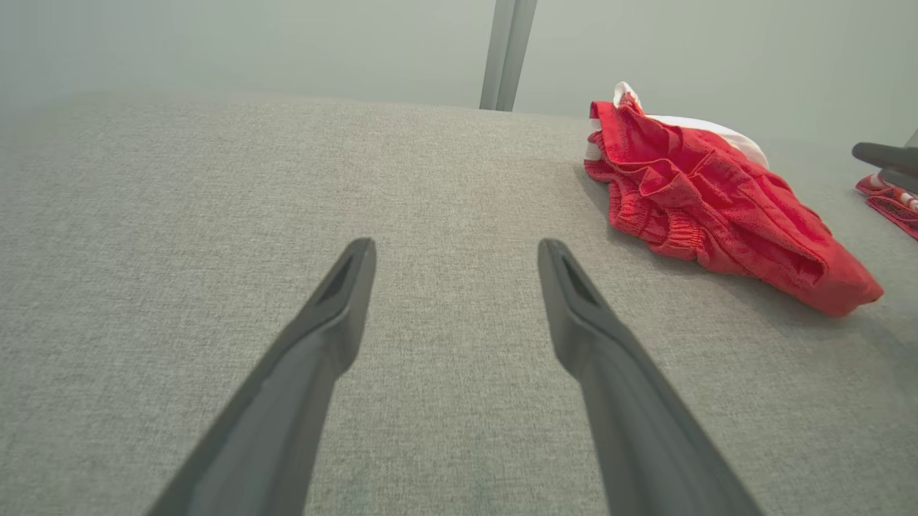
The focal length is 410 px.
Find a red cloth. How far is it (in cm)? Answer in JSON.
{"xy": [713, 210], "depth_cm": 23.9}
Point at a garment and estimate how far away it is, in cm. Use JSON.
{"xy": [901, 207], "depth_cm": 33.6}
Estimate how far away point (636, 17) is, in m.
0.677
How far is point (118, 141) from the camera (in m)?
0.297
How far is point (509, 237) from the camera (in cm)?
25.7
